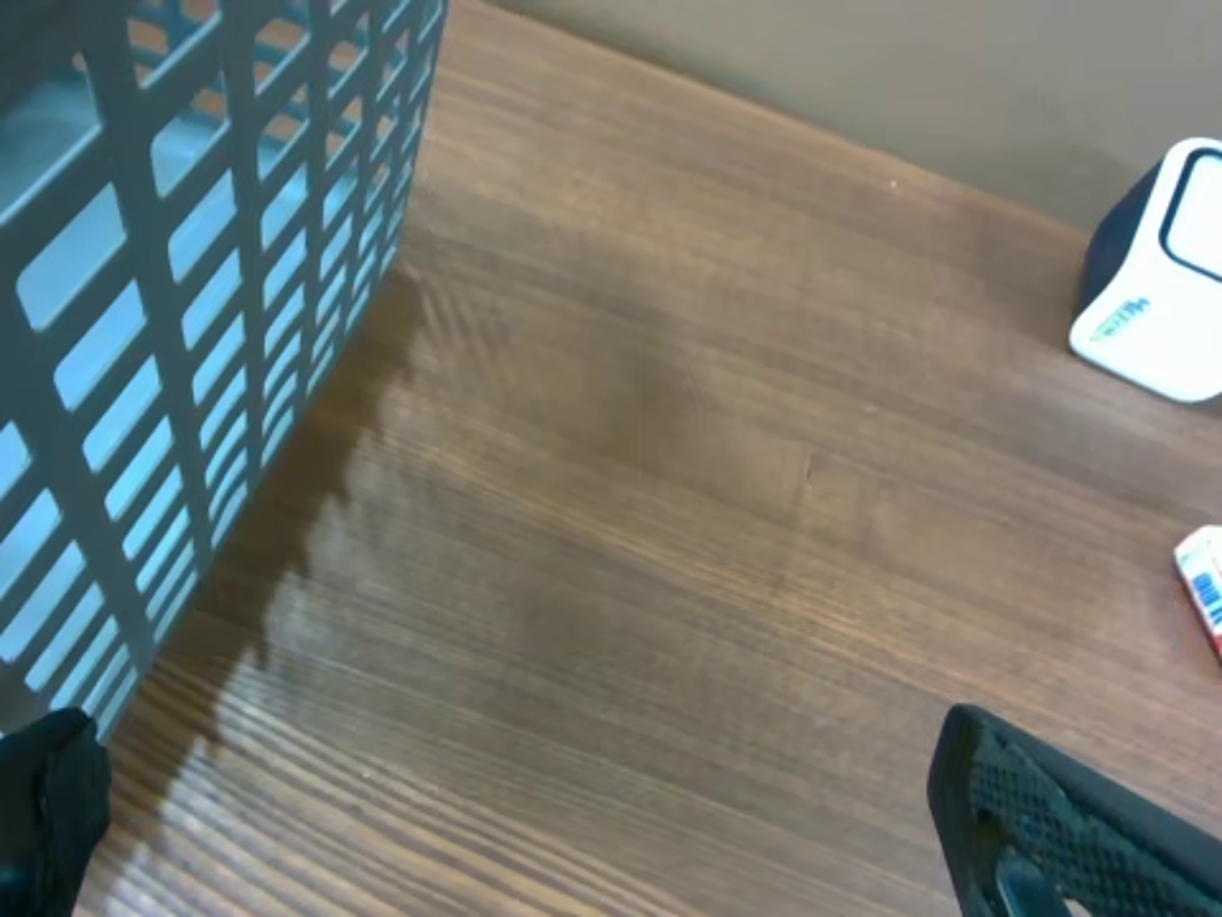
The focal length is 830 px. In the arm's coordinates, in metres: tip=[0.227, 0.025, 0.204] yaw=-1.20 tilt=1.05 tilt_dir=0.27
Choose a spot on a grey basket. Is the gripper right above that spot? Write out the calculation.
Grey basket: pixel (57, 199)
Going straight down, the gripper lands at: (407, 915)
Gap right in the picture ~ -0.071 m
Gap up in the picture ~ 0.075 m
Picture right, in the arm's axes = (cos(yaw), sin(yaw)) = (cos(-1.20), sin(-1.20)) = (0.362, -0.932)
Picture up, in the arm's axes = (-sin(yaw), cos(yaw)) = (0.932, 0.362)
Move = gap right * picture right + gap up * picture up = -0.071 * (0.362, -0.932) + 0.075 * (0.932, 0.362) = (0.044, 0.093) m
Goal = tip + move = (0.227, 0.025) + (0.044, 0.093) = (0.271, 0.118) m
Distance to move = sqrt(0.044**2 + 0.093**2) = 0.103 m
Lined up (within 0.02 m)? 0.103 >= 0.02, so no
